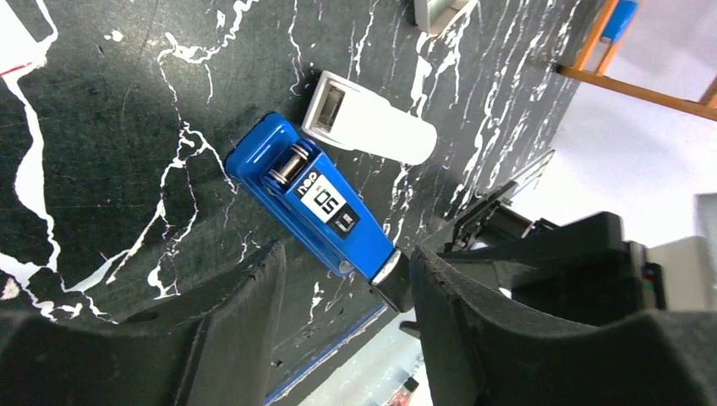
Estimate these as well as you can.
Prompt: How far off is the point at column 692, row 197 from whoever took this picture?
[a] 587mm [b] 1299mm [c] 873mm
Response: a

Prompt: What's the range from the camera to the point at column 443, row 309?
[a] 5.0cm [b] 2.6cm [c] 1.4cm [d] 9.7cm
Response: d

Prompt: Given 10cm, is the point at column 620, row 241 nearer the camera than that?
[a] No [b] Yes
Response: a

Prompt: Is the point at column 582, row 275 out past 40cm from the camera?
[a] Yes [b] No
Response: b

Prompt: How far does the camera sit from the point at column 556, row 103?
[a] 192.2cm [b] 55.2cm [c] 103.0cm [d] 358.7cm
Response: b

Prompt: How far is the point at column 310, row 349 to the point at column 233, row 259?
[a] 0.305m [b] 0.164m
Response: b

